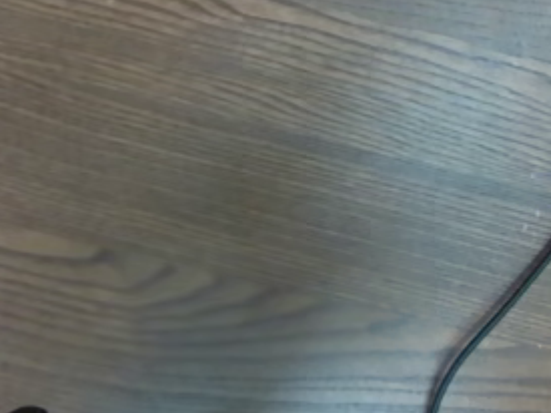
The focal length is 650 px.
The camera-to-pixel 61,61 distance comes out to 15.3 in.
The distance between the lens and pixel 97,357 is 15.9 in.
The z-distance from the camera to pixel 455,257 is 14.7 in.
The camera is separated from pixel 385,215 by 14.8 in.
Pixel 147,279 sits 15.6 in from the camera.
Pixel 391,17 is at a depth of 14.4 in.
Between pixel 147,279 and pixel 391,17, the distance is 8.2 in.
